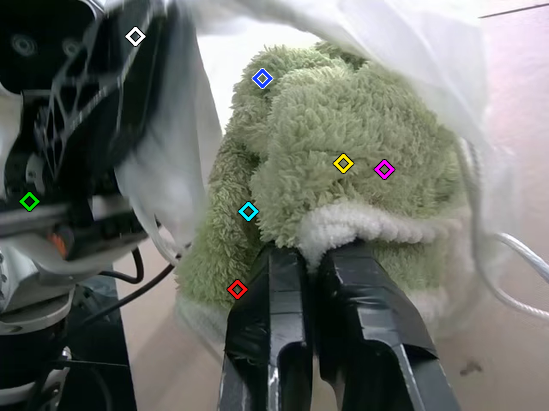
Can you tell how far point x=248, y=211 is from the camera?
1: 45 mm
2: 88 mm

2

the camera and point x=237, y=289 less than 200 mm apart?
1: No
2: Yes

2

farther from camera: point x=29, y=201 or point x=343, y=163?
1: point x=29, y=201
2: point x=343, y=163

1

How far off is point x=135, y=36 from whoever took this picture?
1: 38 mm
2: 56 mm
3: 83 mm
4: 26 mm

3

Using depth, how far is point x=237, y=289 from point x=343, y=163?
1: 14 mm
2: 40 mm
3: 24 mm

2

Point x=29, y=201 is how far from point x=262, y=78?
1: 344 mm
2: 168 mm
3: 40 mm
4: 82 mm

4

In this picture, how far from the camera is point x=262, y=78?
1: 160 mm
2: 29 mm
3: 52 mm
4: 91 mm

4

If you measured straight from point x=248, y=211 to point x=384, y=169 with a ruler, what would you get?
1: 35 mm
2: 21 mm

1

